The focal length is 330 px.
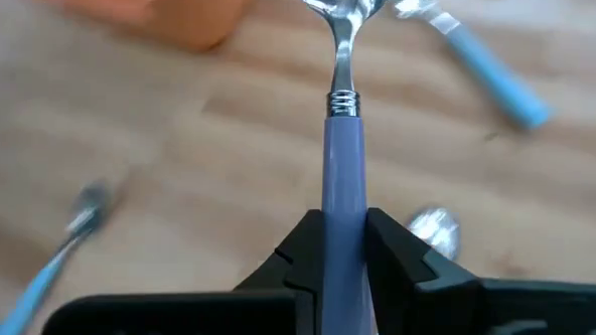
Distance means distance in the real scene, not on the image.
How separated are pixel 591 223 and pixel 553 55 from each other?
11.6 centimetres

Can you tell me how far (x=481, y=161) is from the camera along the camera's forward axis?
21.5cm

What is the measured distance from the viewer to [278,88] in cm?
25.7

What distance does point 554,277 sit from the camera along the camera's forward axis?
0.192m

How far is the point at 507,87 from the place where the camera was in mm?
217

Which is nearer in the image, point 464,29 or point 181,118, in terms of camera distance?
point 464,29

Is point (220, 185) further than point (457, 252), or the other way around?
point (220, 185)

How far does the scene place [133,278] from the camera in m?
0.248

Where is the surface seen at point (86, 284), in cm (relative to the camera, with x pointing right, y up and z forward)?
(-16.3, -9.0, 25.5)

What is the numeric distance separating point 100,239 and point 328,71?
0.727 ft

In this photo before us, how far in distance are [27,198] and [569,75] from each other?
1.405 ft

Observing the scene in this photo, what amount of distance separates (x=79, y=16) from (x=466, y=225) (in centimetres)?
37.9

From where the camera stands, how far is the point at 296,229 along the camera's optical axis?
0.286 ft

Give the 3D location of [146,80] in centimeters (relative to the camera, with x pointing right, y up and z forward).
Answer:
(-12.9, 7.4, 28.4)

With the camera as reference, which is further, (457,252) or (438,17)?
(438,17)

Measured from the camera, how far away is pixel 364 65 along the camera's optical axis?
0.246 metres

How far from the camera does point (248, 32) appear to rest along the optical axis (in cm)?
27.3

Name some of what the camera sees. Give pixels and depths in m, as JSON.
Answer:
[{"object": "lavender-handled spoon", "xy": [343, 158], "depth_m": 0.105}]
